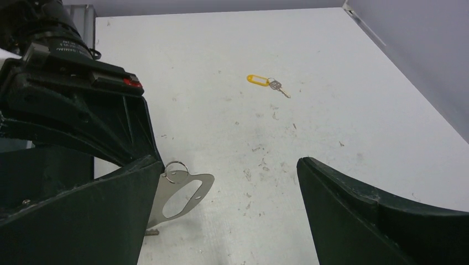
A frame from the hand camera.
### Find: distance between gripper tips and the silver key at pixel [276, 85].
approx. 15.4 in

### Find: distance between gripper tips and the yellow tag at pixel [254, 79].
approx. 15.3 in

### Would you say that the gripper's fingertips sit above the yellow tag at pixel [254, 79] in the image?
no

